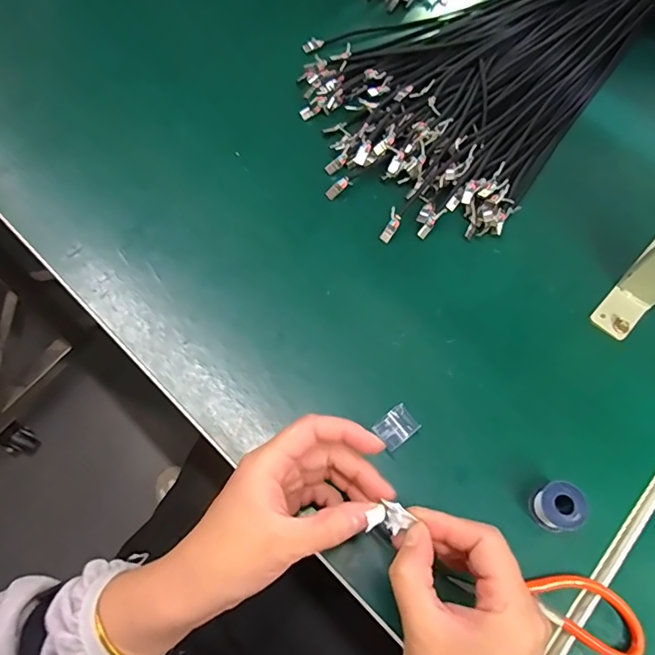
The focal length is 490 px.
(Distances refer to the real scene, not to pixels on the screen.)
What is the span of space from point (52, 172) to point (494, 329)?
406mm

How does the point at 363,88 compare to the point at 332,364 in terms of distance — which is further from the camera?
the point at 363,88

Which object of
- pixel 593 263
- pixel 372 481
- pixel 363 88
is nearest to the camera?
pixel 372 481

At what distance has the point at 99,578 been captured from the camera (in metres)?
0.29

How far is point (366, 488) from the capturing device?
11.17 inches

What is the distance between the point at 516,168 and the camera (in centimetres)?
44.6

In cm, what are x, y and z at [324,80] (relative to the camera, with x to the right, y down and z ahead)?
(-0.3, -24.5, 48.9)

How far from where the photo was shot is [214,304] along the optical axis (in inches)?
15.47

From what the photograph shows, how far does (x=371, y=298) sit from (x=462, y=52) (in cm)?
29.0

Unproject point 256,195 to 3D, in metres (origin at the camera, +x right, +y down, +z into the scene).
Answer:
(-0.064, -0.119, 0.444)

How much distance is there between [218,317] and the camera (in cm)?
38.9

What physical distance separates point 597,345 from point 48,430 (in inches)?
43.69

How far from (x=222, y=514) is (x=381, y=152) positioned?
1.104 feet

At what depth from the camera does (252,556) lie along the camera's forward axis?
256 mm

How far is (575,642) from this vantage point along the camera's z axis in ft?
0.99

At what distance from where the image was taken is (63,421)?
3.619 feet

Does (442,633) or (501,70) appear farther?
(501,70)

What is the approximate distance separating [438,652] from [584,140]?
468mm

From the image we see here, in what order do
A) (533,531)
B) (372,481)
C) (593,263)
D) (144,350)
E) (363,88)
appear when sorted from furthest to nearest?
(363,88) → (593,263) → (144,350) → (533,531) → (372,481)

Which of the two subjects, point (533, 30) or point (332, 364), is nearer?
point (332, 364)

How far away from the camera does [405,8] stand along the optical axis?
1.822 ft

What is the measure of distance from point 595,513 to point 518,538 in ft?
0.19

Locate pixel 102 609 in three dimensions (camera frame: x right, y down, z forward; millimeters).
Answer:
(-124, 156, 273)
